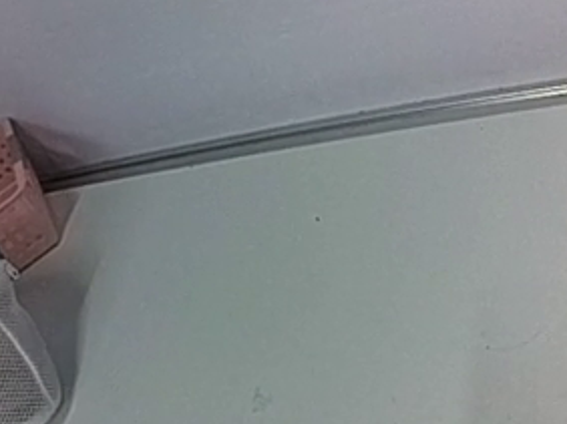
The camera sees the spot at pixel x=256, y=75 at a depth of 69 cm.
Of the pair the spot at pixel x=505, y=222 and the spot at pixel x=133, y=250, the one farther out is the spot at pixel x=133, y=250.
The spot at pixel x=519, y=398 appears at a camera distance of 40 cm.
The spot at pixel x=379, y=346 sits 47 cm from the camera.
